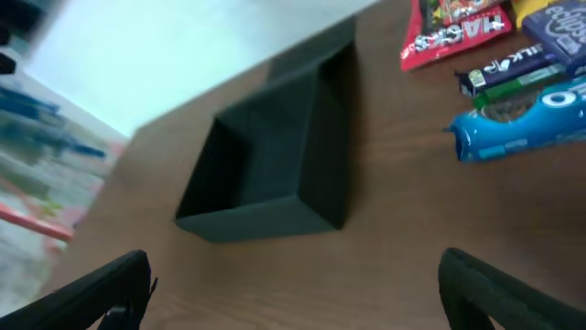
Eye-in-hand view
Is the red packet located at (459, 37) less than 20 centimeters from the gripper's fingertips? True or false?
False
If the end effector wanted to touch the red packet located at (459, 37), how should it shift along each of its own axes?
19.0 centimeters right; 6.3 centimeters up; 29.3 centimeters forward
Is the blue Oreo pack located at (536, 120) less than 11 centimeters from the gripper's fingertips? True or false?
False
